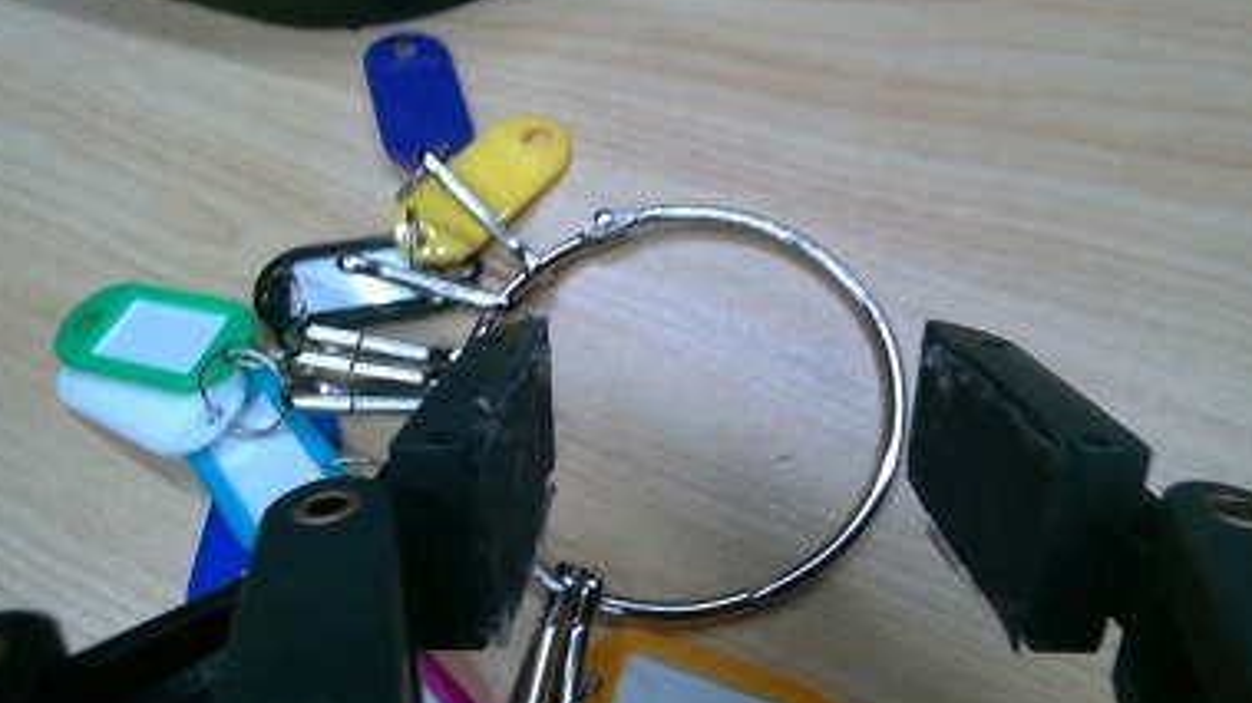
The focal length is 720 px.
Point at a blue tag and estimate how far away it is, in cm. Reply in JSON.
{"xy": [411, 77], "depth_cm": 17.7}
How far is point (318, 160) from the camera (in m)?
0.173
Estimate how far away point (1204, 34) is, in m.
0.176
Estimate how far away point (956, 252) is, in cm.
15.3
